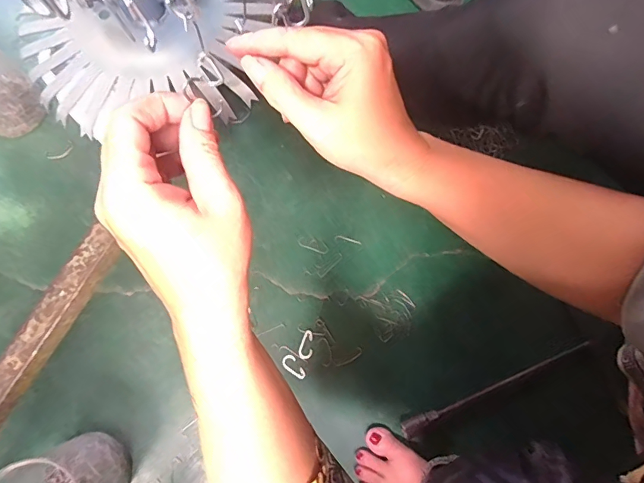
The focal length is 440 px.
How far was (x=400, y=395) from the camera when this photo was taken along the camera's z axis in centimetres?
58.1

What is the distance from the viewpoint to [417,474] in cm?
53.6

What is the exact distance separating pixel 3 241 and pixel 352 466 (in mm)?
576

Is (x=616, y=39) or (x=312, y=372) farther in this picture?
(x=312, y=372)

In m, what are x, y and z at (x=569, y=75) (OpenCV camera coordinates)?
(0.159, -0.106, 0.279)

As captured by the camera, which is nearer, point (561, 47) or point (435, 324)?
point (561, 47)

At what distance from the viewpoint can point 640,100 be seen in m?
0.278

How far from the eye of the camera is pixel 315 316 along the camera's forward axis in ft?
1.971

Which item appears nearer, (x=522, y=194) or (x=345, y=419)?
(x=522, y=194)

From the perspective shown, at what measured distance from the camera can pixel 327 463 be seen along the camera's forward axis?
0.307 meters

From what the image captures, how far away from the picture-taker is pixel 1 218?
24.79 inches

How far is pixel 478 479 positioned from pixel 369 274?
1.235 ft

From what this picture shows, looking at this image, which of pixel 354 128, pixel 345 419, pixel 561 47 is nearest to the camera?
pixel 354 128

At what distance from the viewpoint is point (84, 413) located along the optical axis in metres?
0.572

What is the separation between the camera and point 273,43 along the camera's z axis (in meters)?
0.242

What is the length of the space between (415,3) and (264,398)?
67.2cm

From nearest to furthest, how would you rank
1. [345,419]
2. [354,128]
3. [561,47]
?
1. [354,128]
2. [561,47]
3. [345,419]

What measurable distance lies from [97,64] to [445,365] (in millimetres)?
519

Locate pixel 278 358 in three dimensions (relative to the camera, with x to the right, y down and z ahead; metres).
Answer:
(-0.059, 0.159, 0.590)

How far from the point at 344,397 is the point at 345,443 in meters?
0.058

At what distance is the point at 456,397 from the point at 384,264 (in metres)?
0.199

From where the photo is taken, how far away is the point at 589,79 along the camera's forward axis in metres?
0.277

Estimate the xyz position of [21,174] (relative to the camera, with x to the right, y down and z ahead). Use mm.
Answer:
(-441, -98, 639)
